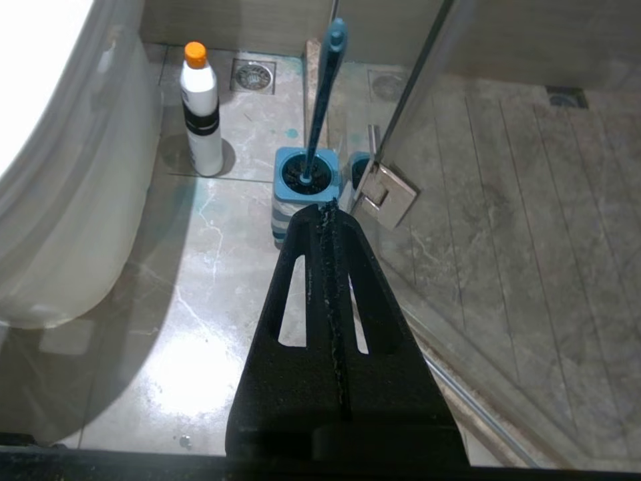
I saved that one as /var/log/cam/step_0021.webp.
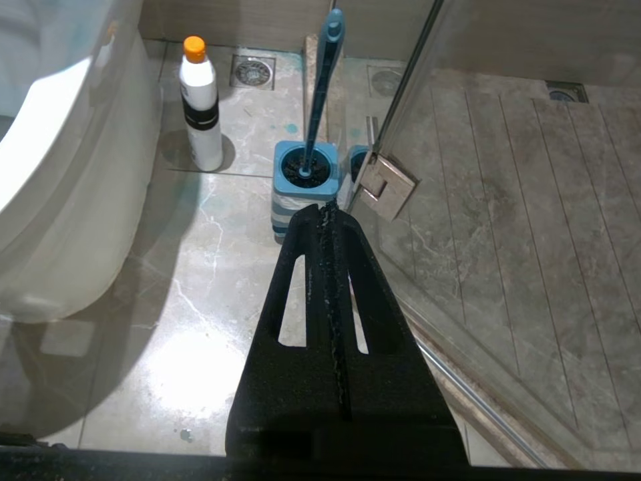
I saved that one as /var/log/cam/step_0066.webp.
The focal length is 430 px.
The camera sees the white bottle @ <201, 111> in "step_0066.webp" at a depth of 637 mm.
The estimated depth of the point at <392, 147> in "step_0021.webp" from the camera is 439 mm.
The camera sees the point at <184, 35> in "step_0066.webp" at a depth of 866 mm.
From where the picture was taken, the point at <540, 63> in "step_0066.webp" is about 314 mm away.
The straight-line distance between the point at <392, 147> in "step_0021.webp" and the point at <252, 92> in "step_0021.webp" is 507 mm.
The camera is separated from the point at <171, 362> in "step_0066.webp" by 616 mm.
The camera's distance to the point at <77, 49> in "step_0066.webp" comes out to 365 mm.
